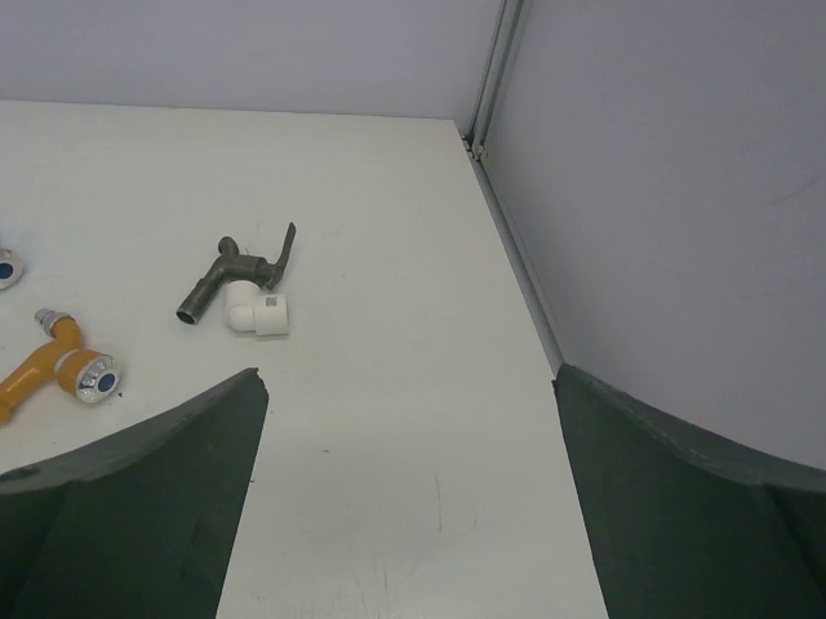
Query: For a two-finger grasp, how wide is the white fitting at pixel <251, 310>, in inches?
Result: roughly 2.2in
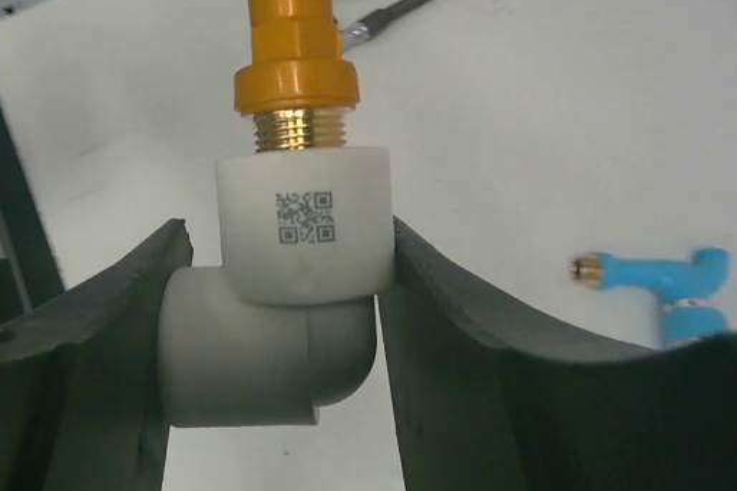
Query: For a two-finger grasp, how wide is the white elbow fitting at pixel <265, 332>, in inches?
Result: roughly 1.8in
